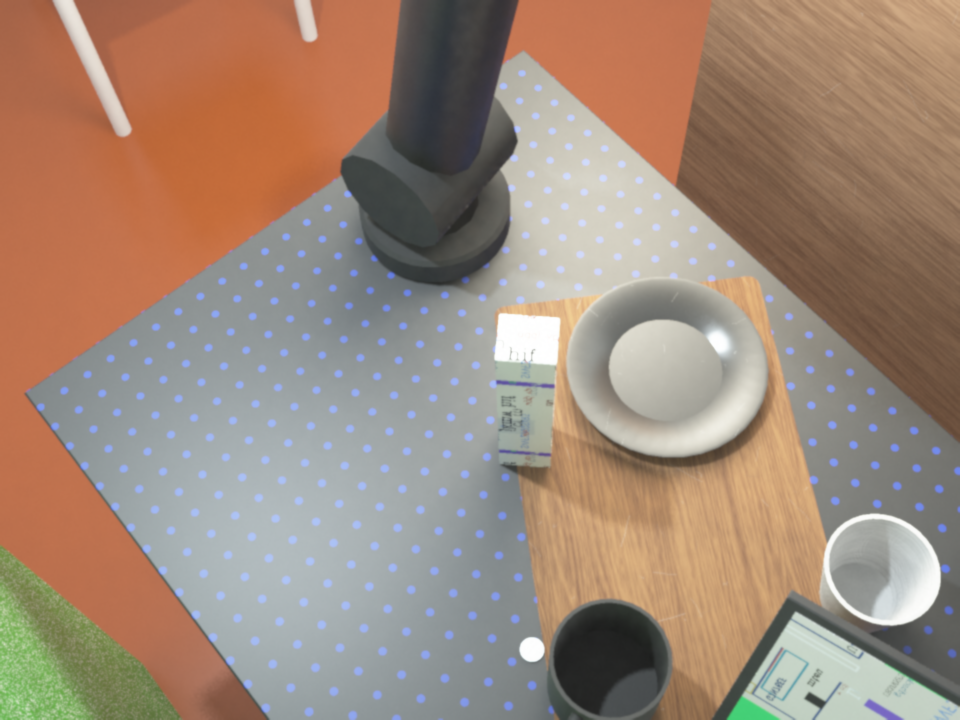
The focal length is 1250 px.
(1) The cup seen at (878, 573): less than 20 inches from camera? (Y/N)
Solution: N
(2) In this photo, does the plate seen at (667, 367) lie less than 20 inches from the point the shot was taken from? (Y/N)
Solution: N
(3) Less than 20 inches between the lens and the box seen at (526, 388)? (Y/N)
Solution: N
